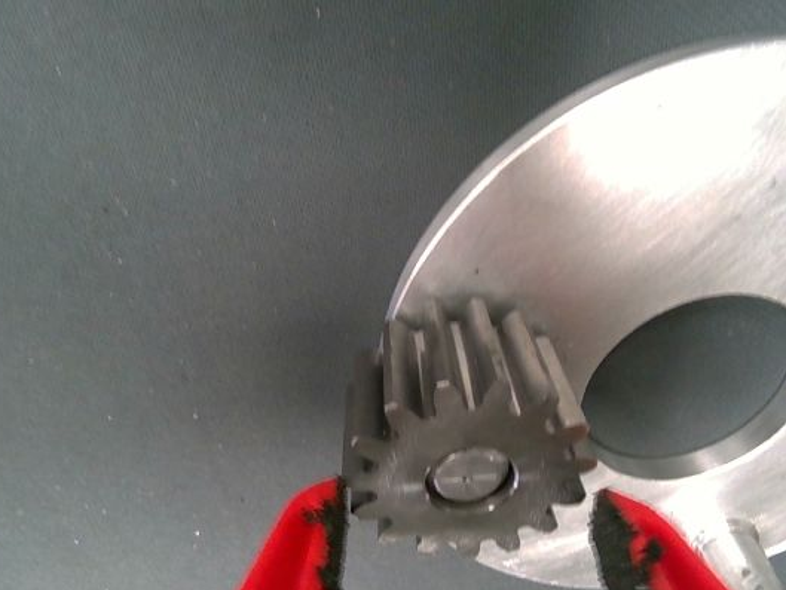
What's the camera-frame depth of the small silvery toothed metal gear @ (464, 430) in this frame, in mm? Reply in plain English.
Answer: The small silvery toothed metal gear @ (464, 430) sits 86 mm from the camera.
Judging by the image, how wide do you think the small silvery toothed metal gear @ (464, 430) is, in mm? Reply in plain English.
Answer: The span of the small silvery toothed metal gear @ (464, 430) from edge to edge is 36 mm.
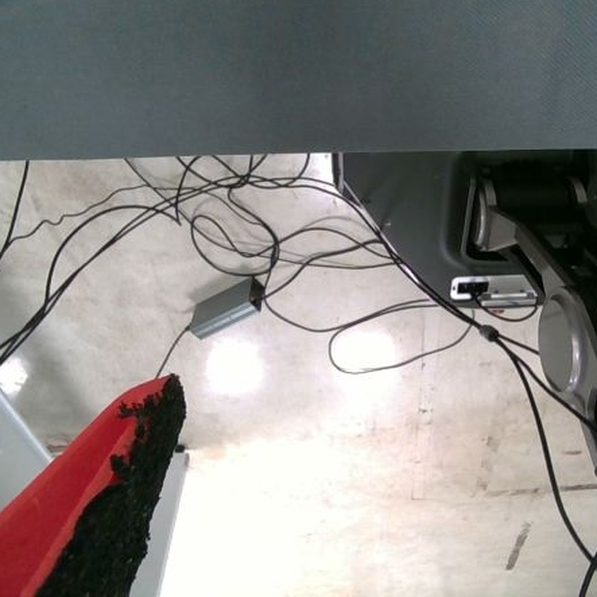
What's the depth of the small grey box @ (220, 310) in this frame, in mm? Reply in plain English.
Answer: The small grey box @ (220, 310) sits 1381 mm from the camera.
